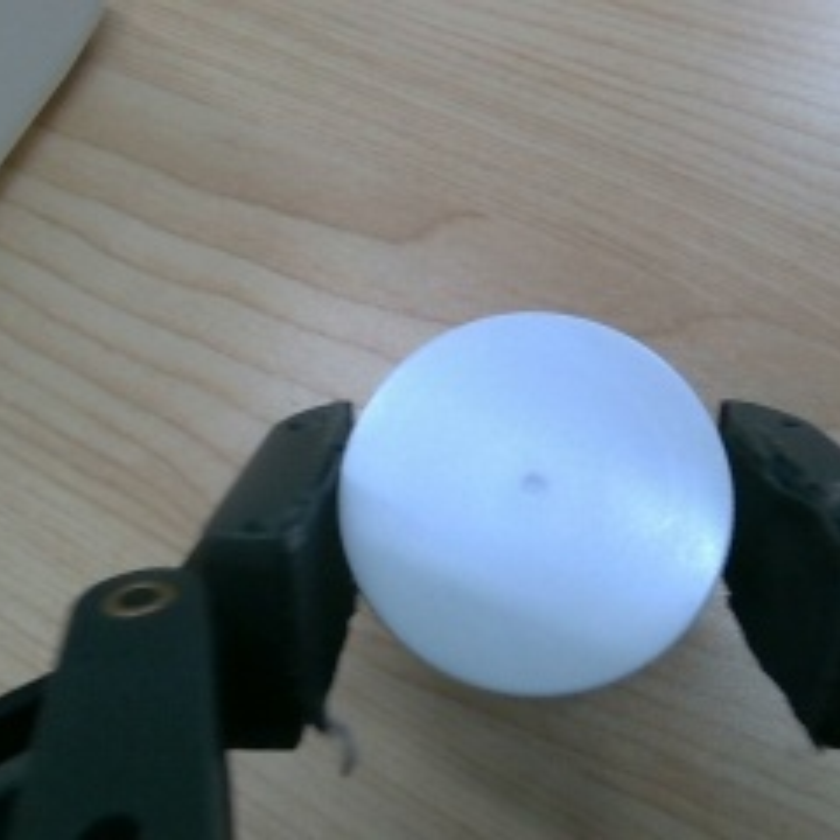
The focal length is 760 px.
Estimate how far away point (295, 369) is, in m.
0.142
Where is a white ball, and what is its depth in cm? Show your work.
Position in the image: (533, 491)
Edge pixels: (401, 639), (671, 369)
Size in pixels = sqrt((671 - 401)**2 + (639 - 369)**2) = 382 px
Real size ~ 3.5 cm
Depth = focal length * real size / size in pixels = 760 * 3.5 / 382 = 7.0 cm
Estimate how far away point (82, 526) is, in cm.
13.4
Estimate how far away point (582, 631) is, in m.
0.066
